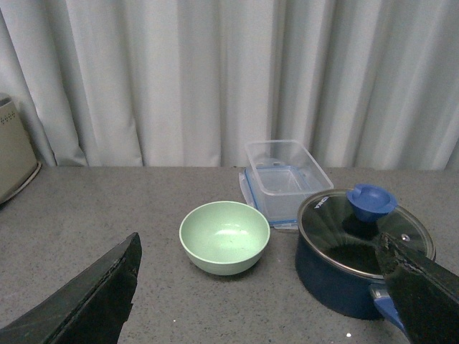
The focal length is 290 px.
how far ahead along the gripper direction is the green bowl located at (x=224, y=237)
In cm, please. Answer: 29.1 cm
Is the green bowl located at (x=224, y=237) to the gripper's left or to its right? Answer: Left
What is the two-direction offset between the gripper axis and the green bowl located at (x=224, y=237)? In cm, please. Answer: 1.9 cm to the left and 26.5 cm down
